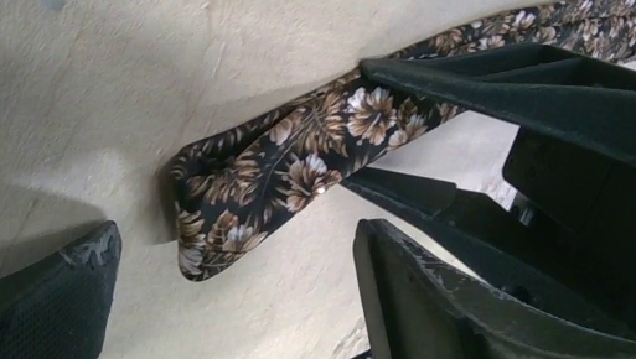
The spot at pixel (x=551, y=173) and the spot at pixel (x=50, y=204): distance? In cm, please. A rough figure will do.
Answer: 18 cm
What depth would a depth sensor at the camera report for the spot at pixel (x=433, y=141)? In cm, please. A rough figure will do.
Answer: 29 cm
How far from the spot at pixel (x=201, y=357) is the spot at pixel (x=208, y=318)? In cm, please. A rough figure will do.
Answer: 2 cm
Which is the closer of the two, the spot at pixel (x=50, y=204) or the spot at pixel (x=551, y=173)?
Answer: the spot at pixel (x=50, y=204)
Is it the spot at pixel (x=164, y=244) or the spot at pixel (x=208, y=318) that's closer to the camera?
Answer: the spot at pixel (x=164, y=244)
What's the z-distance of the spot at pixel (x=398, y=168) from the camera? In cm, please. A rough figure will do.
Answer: 27 cm
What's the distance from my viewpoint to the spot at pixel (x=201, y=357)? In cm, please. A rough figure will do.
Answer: 21 cm
